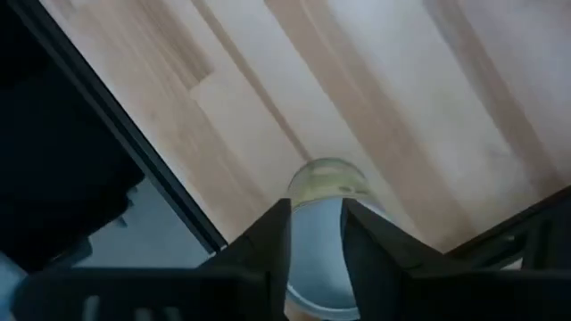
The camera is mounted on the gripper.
gripper advance needed to reach the can seen at <318, 283> = 0.7 inches.
the can seen at <318, 283> vertical offset from gripper line, tool frame = Down: 2.0 inches.
